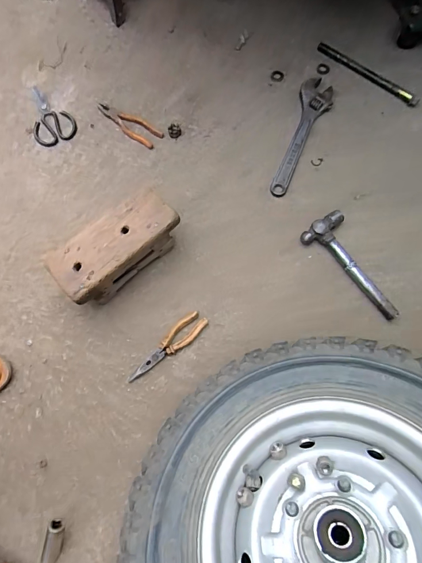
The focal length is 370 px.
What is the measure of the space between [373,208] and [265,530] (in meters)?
0.655

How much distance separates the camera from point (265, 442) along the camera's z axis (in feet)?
1.866

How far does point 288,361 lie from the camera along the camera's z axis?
59.6 centimetres

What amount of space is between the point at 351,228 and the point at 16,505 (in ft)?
2.803

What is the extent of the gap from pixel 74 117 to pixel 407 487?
1.004m

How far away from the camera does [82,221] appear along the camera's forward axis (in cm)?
84.7

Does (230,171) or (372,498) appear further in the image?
(230,171)

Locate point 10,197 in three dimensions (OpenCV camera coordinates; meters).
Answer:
(-0.463, -0.193, 0.850)

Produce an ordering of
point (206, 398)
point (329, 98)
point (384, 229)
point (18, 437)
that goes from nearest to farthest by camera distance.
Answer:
point (206, 398) → point (18, 437) → point (384, 229) → point (329, 98)

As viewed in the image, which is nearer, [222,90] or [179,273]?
[179,273]

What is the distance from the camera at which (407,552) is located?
454 millimetres

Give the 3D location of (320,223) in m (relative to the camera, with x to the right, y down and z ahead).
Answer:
(0.233, -0.123, 0.784)

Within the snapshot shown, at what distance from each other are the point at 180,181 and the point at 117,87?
32.9 cm

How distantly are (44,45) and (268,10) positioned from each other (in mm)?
619

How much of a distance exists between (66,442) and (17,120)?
2.537 ft

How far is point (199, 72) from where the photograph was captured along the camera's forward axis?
0.954 metres

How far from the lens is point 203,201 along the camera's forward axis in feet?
2.753

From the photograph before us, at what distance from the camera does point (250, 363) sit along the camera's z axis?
0.628 meters

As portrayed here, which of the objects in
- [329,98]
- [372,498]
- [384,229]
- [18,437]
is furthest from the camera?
[329,98]

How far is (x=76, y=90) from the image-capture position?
953 mm

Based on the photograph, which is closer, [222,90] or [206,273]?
[206,273]

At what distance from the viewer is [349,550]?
433 millimetres

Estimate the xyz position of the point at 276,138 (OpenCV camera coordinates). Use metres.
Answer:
(0.153, -0.335, 0.867)
